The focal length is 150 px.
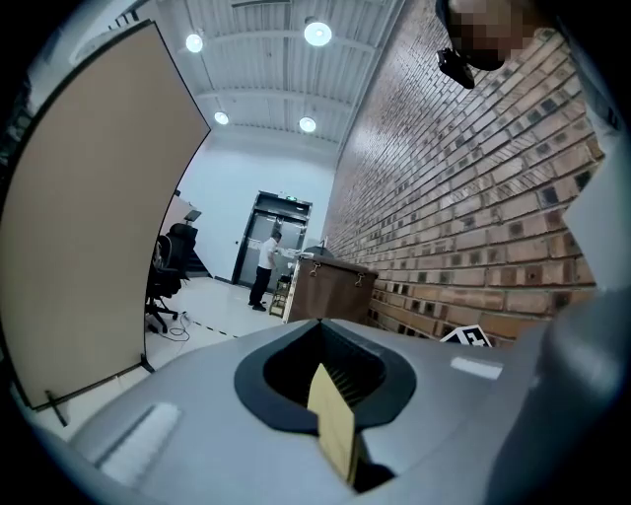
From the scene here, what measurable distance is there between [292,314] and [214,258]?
179.62 inches

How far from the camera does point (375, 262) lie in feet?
3.204

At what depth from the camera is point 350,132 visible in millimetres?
3647

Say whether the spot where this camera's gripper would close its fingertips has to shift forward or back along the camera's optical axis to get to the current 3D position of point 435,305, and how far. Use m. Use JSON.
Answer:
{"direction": "forward", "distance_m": 0.325}

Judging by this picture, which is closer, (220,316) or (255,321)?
(220,316)

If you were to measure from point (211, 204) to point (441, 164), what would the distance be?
5541mm

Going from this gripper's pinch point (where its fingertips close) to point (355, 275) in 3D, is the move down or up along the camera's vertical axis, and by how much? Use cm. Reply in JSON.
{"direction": "down", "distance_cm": 7.4}

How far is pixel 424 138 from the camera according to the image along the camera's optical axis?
2.029ft

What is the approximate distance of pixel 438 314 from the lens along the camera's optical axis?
0.410 m

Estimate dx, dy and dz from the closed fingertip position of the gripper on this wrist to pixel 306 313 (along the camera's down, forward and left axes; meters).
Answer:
(0.246, 0.553, 0.055)

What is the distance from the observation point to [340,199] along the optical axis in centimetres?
286.4

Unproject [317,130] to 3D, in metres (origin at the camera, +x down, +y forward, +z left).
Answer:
(-4.295, 4.527, -0.062)

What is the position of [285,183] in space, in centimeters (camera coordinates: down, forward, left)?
(-216.8, 461.9, 101.7)

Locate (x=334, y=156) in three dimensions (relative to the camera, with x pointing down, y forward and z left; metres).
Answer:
(-3.444, 4.942, -0.681)

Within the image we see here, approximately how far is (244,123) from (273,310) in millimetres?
6578

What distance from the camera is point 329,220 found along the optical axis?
362.6 centimetres

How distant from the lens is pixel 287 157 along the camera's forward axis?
15.424ft

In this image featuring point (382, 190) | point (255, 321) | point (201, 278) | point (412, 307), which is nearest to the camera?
point (412, 307)

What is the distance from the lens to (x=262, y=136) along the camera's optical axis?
4.625 m

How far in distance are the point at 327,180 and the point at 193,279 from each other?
5.061 m

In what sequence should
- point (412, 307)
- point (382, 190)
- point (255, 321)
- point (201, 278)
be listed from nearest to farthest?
point (412, 307) < point (382, 190) < point (255, 321) < point (201, 278)

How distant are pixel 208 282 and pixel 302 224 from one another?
3.236m

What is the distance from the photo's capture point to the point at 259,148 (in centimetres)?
458.2

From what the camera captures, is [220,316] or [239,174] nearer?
[220,316]

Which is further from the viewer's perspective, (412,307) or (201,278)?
(201,278)

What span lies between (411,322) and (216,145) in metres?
7.100

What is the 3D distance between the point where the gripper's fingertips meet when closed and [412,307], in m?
0.622
